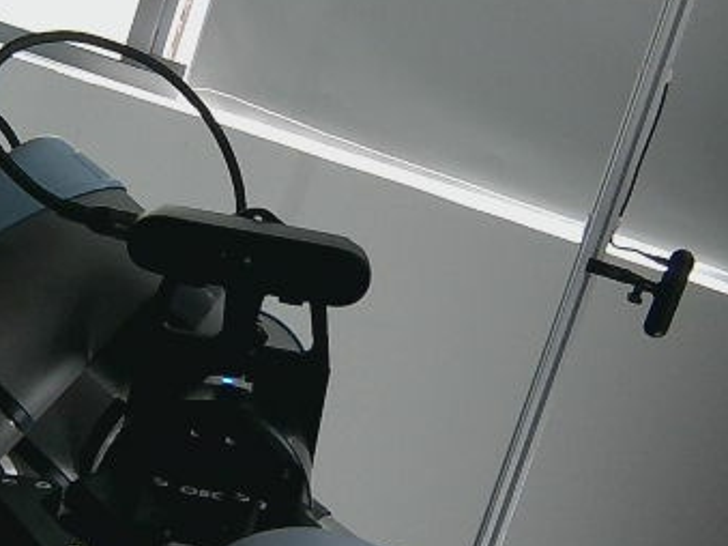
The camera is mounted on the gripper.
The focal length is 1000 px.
- Next: pixel x=613, y=20 or pixel x=252, y=385, which is closer to the camera?
- Pixel x=252, y=385.
- What's the distance to pixel x=325, y=119 from the camera position?
- Roughly 8.3 feet.
- Work out how far pixel x=666, y=536 is from the camera's viewpoint.
- Roughly 8.8 feet.
- What's the distance from my viewpoint to pixel x=602, y=540?
- Roughly 8.7 feet.
- Along the viewing direction, how far away is pixel x=722, y=297?
- Roughly 8.6 feet.
- Pixel x=275, y=112 — depth?
- Roughly 8.2 feet.
- How far is pixel x=602, y=540 from pixel x=666, y=536?
- Roughly 0.5 feet.
- What is the Euclidean distance between pixel x=325, y=119 and pixel x=722, y=297?
- Roughly 3.6 feet.
